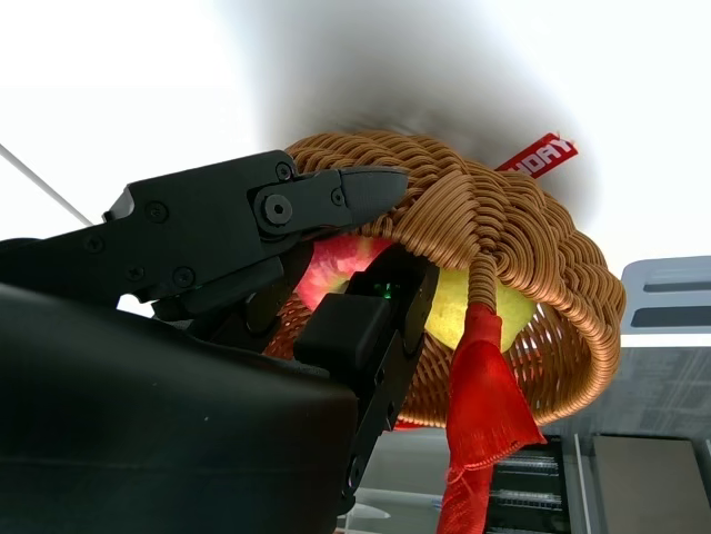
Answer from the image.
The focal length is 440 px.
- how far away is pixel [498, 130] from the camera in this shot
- 20.8 centimetres.
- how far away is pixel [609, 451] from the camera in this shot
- 181.3 centimetres.
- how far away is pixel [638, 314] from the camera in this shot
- 28.1 centimetres.
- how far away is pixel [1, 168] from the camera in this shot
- 27.9 centimetres.
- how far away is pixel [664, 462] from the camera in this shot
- 172.8 centimetres.
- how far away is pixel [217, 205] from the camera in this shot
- 8.2 centimetres.
